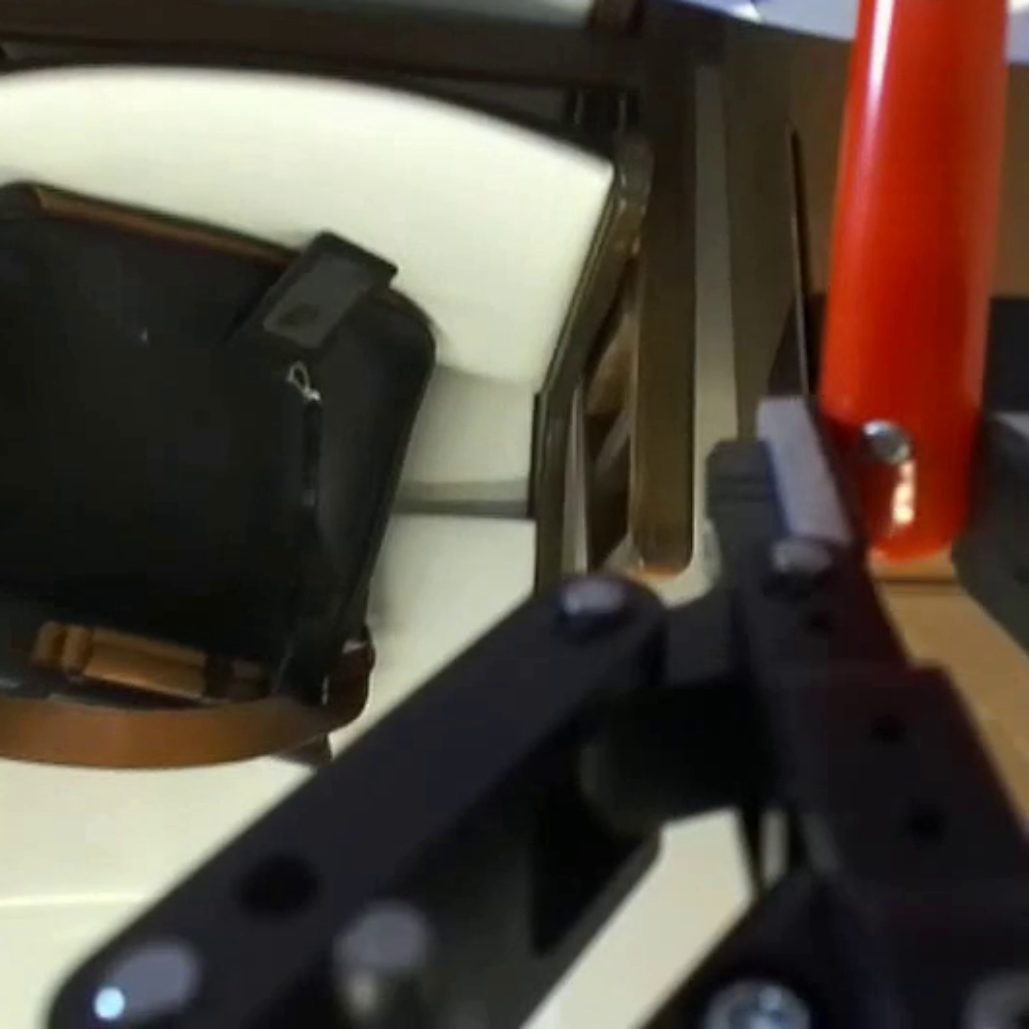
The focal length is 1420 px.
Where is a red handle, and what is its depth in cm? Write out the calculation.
Position in the image: (921, 151)
Endpoints: (843, 145), (1001, 159)
Apparent span = √((1001 - 843)² + (159 - 145)²) = 159 px
Real span ≈ 1.7 cm
Depth = focal length · real span / apparent span = 1420 · 1.7 / 159 = 15.2 cm
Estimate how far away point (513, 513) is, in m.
1.279
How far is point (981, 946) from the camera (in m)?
0.076
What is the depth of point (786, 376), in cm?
107.0
